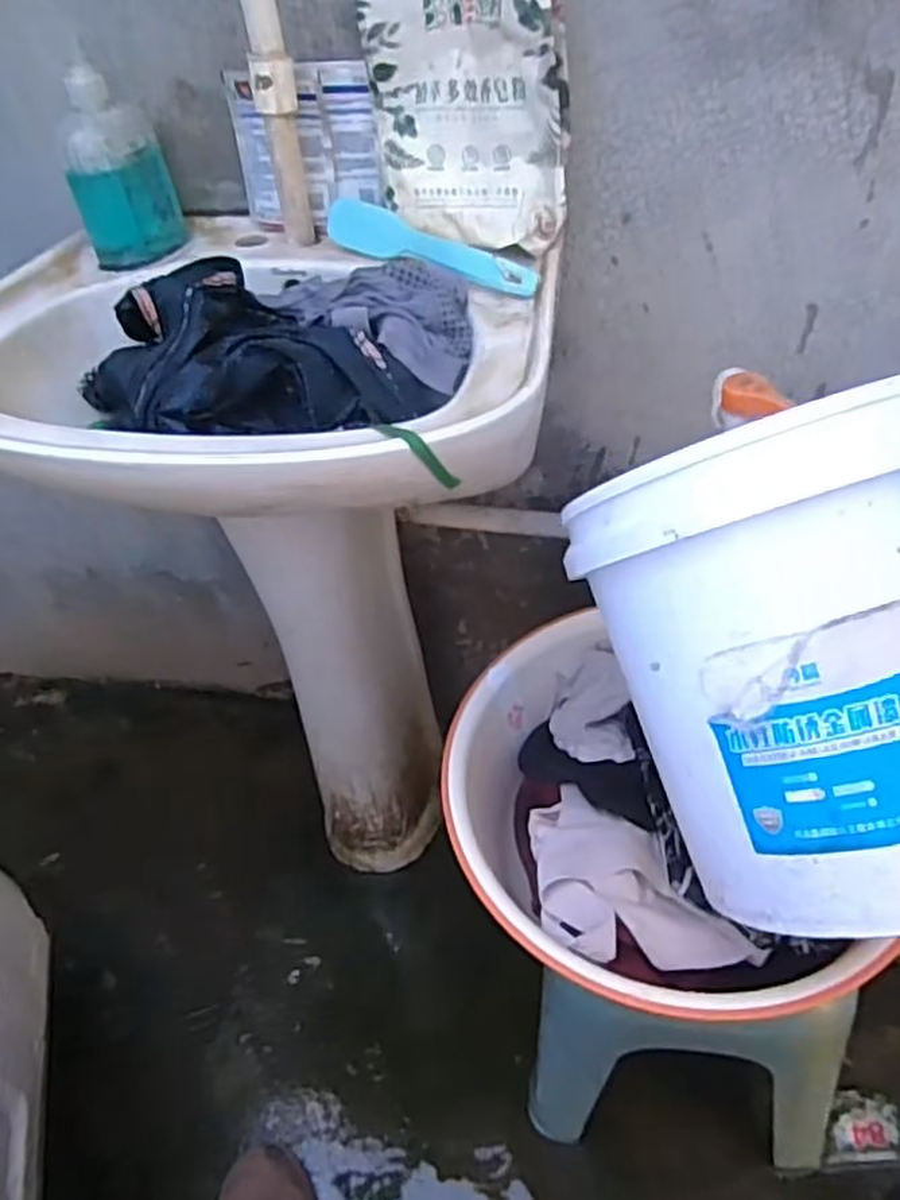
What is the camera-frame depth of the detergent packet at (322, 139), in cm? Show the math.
Opposite edges: (318, 61), (318, 234)
Physical size across the view ≈ 14.9 cm
Size in the image = 234 − 61 = 173 px
Focal length ≈ 830 px
Depth = focal length × physical size / size in the image = 830 × 14.9 / 173 = 71.5 cm
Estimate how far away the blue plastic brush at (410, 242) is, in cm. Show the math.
Opposite edges: (327, 217), (539, 284)
Physical size across the view ≈ 17.6 cm
Size in the image = √((539 − 327)² + (284 − 217)²) = 222 px
Depth = focal length × physical size / size in the image = 830 × 17.6 / 222 = 65.8 cm
